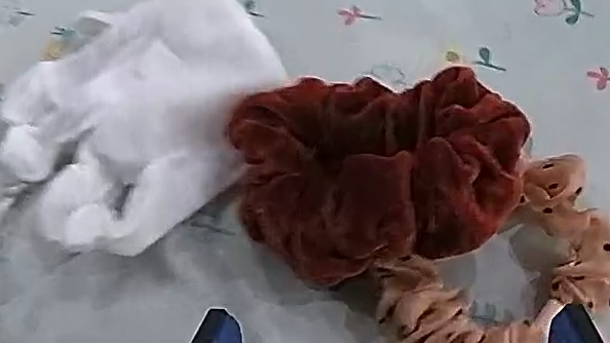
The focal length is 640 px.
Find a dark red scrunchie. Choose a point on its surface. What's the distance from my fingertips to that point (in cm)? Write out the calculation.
Where the fingertips would meet: pixel (400, 341), depth ≈ 12.9 cm
Dark red scrunchie: pixel (366, 172), depth ≈ 16.3 cm
Forward = object depth - fingertip depth = 16.3 - 12.9 = 3.4 cm
Right of the fingertips ≈ -0.9 cm
Down from the fingertips ≈ -3.5 cm
Straight-line distance = √(forward² + right² + down²) = √(3.4² + (-0.9)² + (-3.5)²) = 5.0 cm
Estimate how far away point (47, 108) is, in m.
0.21
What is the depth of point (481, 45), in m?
0.23
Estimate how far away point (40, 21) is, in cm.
25.6
